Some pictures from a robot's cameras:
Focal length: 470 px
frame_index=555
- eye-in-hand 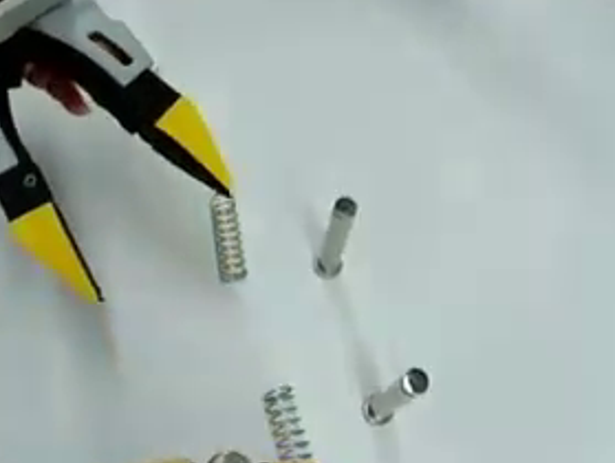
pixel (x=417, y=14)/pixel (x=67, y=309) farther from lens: pixel (x=417, y=14)
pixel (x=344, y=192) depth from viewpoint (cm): 30.7
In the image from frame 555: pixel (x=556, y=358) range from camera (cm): 25.6
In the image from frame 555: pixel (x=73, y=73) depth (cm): 20.3
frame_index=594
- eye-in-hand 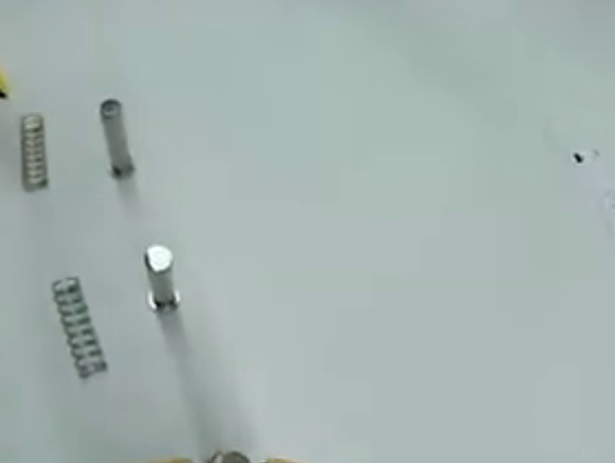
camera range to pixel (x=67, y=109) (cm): 28.1
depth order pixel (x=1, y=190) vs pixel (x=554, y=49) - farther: pixel (x=554, y=49)
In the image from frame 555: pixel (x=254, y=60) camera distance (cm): 38.0
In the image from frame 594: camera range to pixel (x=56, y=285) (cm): 22.6
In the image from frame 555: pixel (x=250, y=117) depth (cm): 33.8
